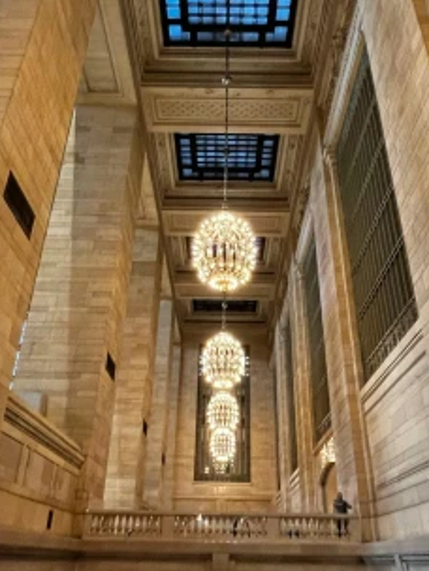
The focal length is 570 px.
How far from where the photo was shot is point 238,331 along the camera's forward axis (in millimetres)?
24992

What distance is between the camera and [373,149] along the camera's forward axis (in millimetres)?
9272

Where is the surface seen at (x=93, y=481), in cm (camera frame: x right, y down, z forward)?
(-193, 296, 1021)

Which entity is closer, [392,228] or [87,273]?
[392,228]

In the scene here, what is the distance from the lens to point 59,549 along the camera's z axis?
8106 mm

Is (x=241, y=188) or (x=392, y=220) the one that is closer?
(x=392, y=220)

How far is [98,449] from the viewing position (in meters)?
10.5

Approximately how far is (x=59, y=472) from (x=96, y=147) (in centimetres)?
629

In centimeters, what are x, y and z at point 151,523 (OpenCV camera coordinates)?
(-99, 364, 1041)

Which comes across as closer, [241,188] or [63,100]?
[63,100]

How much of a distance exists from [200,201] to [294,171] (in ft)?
10.1

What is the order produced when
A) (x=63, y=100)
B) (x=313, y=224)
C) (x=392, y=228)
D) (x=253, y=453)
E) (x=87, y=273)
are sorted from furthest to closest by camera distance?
(x=253, y=453), (x=313, y=224), (x=87, y=273), (x=392, y=228), (x=63, y=100)

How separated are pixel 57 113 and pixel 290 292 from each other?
1305 centimetres

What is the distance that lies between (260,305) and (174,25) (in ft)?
46.5

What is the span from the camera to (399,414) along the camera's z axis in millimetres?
8427

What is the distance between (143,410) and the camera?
14872mm

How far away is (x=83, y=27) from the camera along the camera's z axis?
25.6ft

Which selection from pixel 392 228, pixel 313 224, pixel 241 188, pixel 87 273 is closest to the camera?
pixel 392 228

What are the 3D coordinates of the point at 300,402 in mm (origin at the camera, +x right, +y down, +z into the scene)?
(2355, 2930, 16563)

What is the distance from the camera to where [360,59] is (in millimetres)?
9556

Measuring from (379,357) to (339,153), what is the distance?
4.71m

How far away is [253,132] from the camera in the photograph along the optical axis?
14.2 m

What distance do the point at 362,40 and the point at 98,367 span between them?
719 cm
